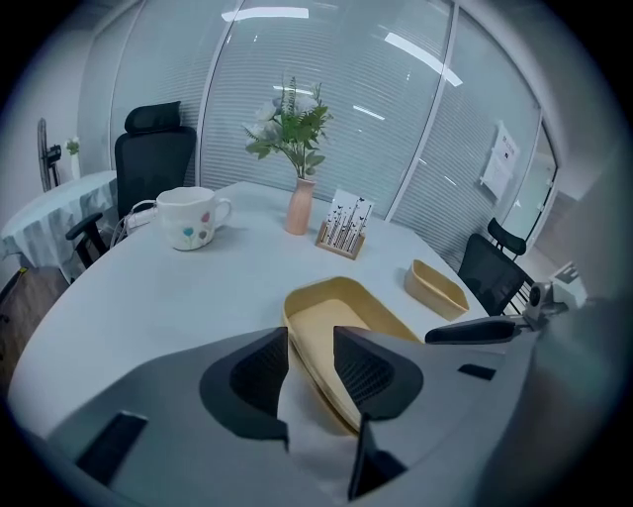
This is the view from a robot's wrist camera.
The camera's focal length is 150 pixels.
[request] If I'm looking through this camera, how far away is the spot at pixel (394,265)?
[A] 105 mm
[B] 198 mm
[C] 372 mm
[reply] [C]
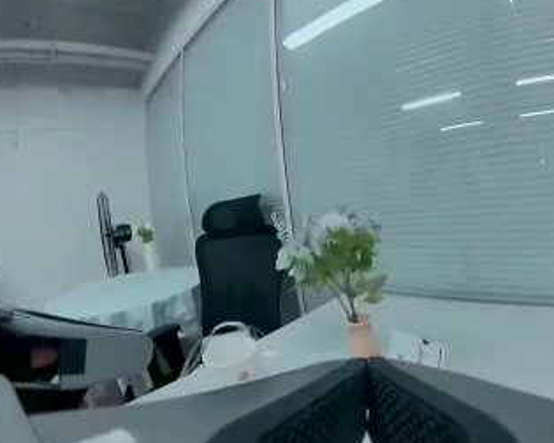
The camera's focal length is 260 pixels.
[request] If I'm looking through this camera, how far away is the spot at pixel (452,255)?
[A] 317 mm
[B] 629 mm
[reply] [B]
